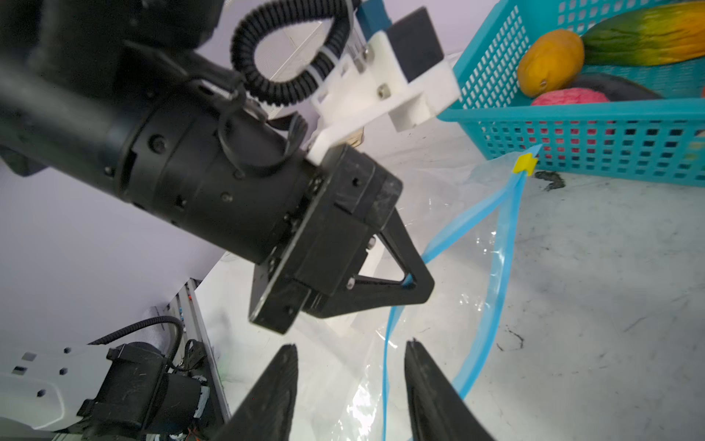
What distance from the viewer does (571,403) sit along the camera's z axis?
0.577ft

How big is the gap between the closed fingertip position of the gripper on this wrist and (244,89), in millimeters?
104

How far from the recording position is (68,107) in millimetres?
76

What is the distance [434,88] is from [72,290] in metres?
0.717

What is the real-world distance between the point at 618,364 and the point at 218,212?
27.2 centimetres

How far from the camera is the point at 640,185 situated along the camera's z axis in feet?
0.733

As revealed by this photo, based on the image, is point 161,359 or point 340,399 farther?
point 161,359

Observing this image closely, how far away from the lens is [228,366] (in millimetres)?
377

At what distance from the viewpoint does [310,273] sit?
84 millimetres

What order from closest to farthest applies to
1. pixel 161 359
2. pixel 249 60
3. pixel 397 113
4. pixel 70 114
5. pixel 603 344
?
pixel 70 114 < pixel 249 60 < pixel 397 113 < pixel 603 344 < pixel 161 359

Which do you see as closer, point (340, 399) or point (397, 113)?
point (397, 113)

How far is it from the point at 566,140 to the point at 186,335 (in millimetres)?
642

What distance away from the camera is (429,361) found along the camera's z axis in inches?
3.10

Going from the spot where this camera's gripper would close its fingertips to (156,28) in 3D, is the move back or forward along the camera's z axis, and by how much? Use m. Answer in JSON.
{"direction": "back", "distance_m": 0.026}

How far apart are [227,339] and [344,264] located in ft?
1.384

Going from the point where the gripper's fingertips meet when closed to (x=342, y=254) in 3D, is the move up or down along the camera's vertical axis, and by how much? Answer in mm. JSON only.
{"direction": "up", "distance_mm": 37}

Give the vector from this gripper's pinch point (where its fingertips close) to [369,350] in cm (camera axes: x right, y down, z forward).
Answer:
(2.4, 9.1, 17.9)

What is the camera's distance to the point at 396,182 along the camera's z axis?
91 mm

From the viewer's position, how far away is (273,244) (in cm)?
10.1

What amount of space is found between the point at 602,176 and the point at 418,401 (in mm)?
296

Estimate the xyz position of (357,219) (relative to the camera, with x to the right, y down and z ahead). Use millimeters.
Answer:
(3, 2, 87)

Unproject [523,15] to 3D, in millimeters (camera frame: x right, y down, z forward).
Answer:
(233, -247, 329)

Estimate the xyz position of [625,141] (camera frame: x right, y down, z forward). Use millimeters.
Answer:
(219, -53, 195)

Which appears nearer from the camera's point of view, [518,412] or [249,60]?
[249,60]

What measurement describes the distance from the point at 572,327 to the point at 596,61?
30.6 centimetres

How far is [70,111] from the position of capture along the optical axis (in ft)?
0.249

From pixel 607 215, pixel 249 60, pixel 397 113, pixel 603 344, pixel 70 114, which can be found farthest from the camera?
pixel 607 215
